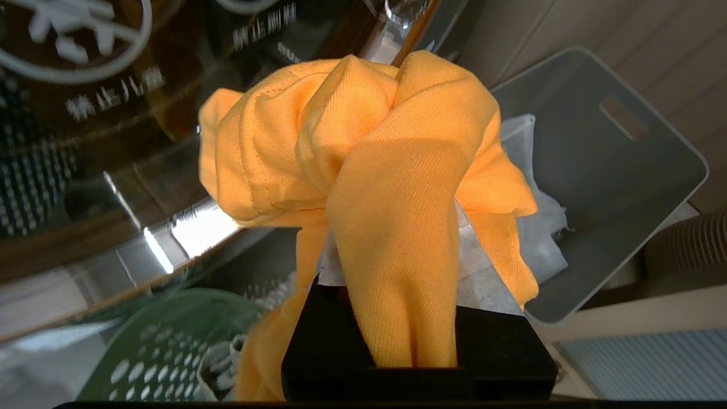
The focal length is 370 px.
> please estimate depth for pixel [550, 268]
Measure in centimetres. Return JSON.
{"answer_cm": 51.3}
